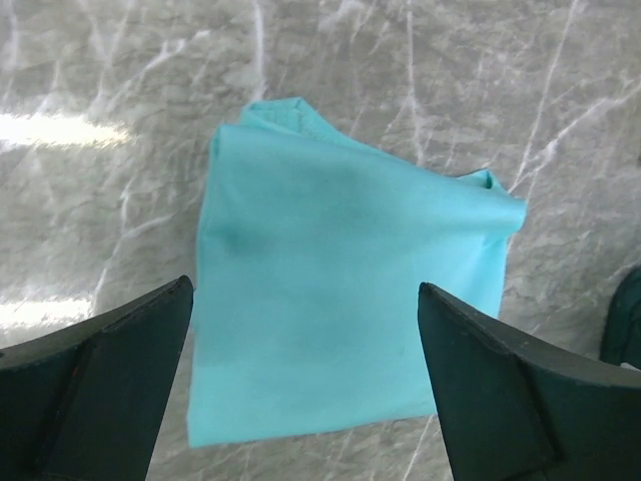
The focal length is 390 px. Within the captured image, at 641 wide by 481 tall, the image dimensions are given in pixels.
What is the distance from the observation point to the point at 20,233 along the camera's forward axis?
8.06 inches

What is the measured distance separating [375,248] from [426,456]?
223 millimetres

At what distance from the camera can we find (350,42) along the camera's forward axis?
0.254 m

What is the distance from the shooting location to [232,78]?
0.231 metres

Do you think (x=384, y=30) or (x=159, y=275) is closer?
(x=159, y=275)

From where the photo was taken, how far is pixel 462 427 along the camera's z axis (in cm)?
10.2

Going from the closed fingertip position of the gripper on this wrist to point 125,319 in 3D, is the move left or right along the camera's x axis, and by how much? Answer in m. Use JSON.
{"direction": "left", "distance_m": 0.045}

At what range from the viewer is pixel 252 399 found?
24.0 centimetres

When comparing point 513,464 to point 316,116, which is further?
point 316,116

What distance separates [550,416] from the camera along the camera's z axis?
64 mm

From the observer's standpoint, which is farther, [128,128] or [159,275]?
[159,275]

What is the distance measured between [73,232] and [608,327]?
1.659 feet

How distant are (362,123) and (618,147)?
0.286 metres

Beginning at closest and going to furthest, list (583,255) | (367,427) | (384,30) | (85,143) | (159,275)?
(85,143) < (159,275) < (384,30) < (367,427) < (583,255)

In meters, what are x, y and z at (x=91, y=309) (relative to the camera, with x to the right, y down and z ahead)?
(-0.132, 0.038, 0.225)

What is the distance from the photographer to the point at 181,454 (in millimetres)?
264

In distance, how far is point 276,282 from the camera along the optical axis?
24.8cm

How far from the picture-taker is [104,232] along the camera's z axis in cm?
22.0

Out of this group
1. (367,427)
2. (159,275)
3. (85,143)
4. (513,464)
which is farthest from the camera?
(367,427)

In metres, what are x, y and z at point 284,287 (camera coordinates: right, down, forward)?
(-0.022, 0.028, 0.251)

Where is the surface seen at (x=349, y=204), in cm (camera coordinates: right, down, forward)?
(1.9, -2.4, 24.9)

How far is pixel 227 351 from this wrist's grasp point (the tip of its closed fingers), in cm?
10.9

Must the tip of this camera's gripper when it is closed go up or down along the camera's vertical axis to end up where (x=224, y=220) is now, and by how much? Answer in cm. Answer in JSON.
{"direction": "up", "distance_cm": 3.0}

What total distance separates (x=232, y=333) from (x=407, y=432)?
20.0 centimetres

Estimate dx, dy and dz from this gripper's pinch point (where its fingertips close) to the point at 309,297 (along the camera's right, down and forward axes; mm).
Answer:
(0, 18, 110)

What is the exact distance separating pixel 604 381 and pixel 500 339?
0.032 m

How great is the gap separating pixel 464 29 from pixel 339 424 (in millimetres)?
296
